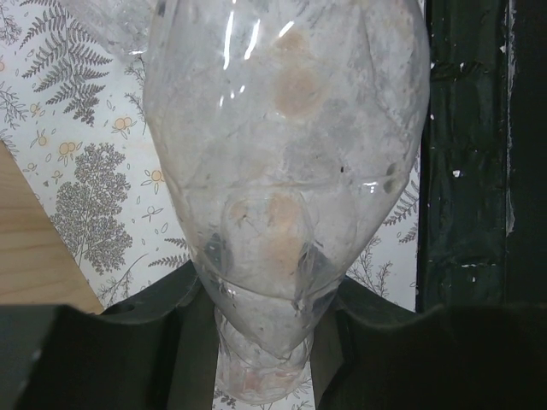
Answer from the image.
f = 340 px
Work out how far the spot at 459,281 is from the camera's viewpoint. 0.278m
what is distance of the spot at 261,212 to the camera 0.060m
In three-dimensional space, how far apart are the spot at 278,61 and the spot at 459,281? 0.288m
